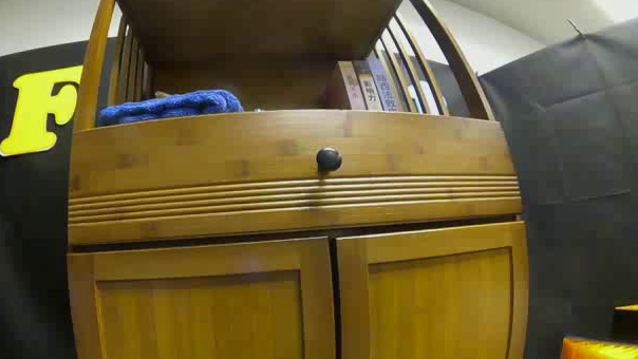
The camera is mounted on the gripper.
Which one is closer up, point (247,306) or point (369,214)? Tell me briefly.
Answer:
From the camera's viewpoint, the closer of point (247,306) and point (369,214) is point (247,306).
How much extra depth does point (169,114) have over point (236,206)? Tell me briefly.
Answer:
Compared with point (236,206), point (169,114) is farther from the lens by 64 millimetres.
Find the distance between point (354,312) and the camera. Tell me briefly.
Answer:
From the lens, point (354,312) is about 320 millimetres away.
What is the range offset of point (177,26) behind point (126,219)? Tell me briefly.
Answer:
Relative to the camera, point (177,26) is deeper than point (126,219) by 339 millimetres.
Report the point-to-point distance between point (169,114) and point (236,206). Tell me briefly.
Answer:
The estimated distance from point (236,206) to point (169,114) is 173 millimetres.
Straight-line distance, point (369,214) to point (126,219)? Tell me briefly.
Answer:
The real-world distance between point (369,214) and point (126,219) is approximately 249 millimetres.
